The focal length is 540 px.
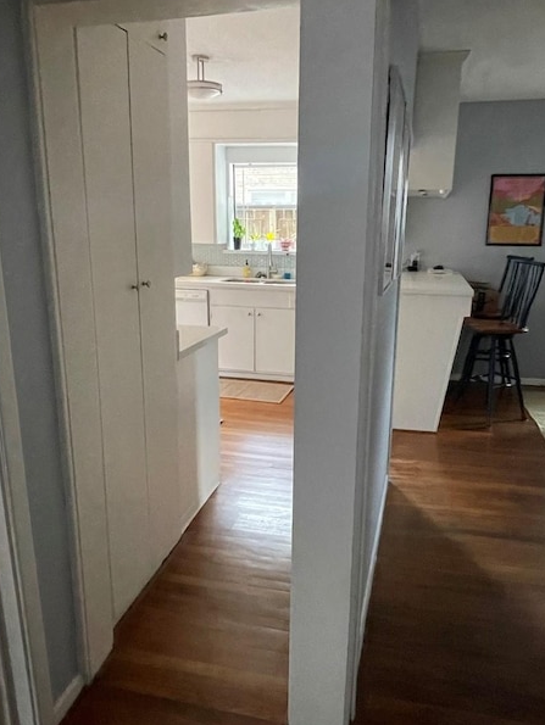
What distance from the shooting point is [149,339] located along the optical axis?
1.97 metres

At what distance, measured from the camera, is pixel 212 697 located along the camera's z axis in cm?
162

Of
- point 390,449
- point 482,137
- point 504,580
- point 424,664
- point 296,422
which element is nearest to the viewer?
point 296,422

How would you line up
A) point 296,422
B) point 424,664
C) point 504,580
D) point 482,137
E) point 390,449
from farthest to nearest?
point 482,137
point 390,449
point 504,580
point 424,664
point 296,422

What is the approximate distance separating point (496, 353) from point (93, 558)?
366cm

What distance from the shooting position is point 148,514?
2.06 m

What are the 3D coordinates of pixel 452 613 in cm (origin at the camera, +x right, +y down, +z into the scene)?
(66, 92, 195)

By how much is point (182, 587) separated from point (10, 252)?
142 centimetres

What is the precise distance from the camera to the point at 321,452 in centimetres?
127

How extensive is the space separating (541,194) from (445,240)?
0.82 meters

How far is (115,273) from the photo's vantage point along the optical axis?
1.71 m

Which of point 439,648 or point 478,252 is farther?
point 478,252

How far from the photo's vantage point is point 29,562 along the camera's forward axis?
1.39m

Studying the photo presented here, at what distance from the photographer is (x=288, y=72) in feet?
12.2

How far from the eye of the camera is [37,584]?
4.66 feet

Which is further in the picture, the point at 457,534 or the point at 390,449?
the point at 390,449

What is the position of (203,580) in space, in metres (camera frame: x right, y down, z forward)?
(-0.27, 0.86, 2.14)

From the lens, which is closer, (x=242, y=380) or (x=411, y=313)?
(x=411, y=313)

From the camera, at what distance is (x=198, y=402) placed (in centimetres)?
252

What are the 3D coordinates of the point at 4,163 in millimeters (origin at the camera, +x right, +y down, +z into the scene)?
(-589, -438, 1220)

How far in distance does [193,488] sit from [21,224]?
159cm

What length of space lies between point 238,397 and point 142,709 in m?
2.87

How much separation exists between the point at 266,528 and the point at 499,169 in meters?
3.54
